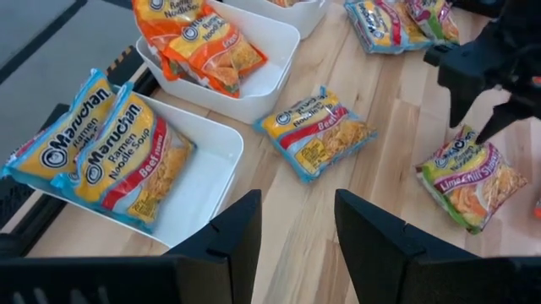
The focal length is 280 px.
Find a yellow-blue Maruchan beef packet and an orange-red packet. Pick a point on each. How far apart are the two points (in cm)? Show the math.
Yellow-blue Maruchan beef packet: at (44, 159), depth ~ 25.5 cm
Orange-red packet: at (213, 51), depth ~ 36.7 cm
Offset across the image ~ 19.7 cm
Depth offset = 36.7 - 25.5 = 11.2 cm
Distance = sqrt(offset across the image**2 + depth offset**2) = sqrt(19.7**2 + 11.2**2) = 22.7 cm
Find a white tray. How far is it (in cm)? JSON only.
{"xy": [273, 35], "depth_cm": 41.4}
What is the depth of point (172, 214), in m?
0.342
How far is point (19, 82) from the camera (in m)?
1.420
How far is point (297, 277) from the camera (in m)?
0.325
